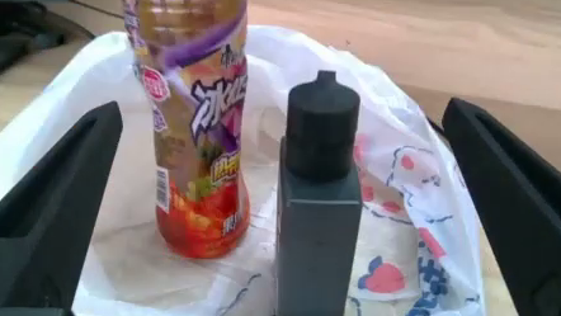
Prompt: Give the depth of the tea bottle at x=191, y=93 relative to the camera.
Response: ~8.4 inches.

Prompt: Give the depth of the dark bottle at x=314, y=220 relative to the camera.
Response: ~7.5 inches.

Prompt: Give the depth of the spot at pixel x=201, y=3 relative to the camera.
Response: ~7.6 inches.

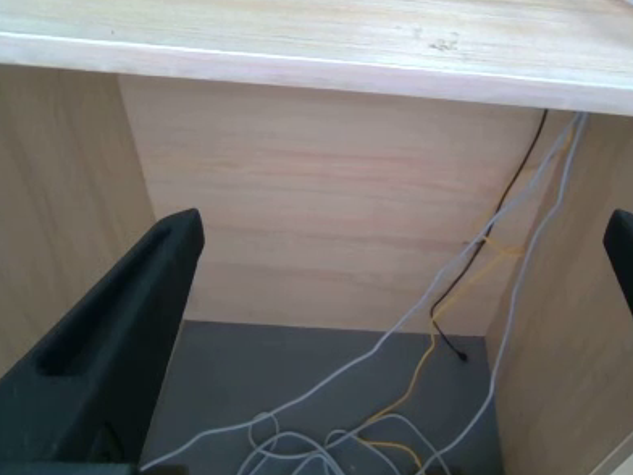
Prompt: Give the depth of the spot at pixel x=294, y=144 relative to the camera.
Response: ~36.7 inches.

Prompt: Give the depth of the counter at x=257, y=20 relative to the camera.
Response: ~12.6 inches.

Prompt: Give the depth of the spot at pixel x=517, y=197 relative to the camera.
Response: ~37.6 inches.

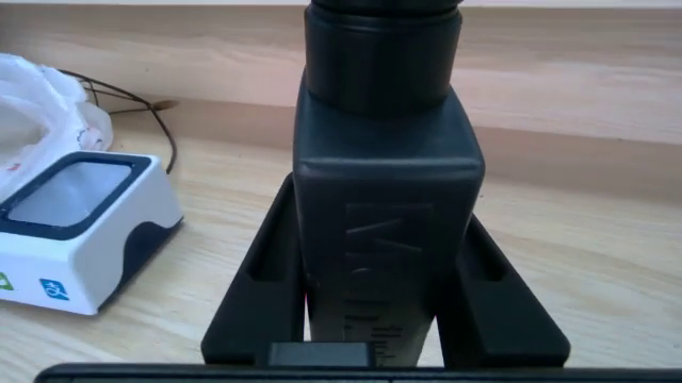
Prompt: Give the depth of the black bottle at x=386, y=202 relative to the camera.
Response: ~2.6 inches.

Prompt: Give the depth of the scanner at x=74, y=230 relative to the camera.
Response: ~9.3 inches.

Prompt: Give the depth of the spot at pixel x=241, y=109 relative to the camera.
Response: ~22.3 inches.

